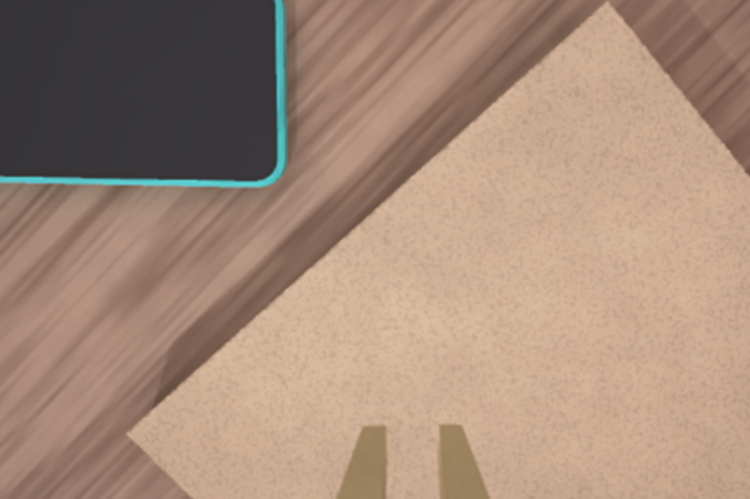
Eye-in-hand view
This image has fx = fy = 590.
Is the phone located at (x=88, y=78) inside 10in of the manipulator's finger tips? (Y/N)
Y.
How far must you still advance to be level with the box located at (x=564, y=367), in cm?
About 8.8cm.
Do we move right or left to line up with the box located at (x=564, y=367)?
Right.
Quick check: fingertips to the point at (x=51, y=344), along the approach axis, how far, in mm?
About 111mm.
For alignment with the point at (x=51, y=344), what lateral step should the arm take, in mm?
136mm to the left.
